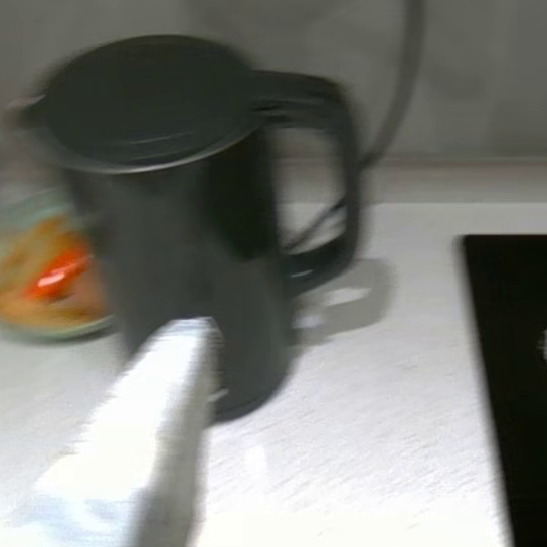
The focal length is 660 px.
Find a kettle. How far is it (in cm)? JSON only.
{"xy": [147, 121], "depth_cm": 35.5}
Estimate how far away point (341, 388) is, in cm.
54.3
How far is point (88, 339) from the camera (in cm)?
57.9
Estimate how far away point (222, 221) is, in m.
0.387
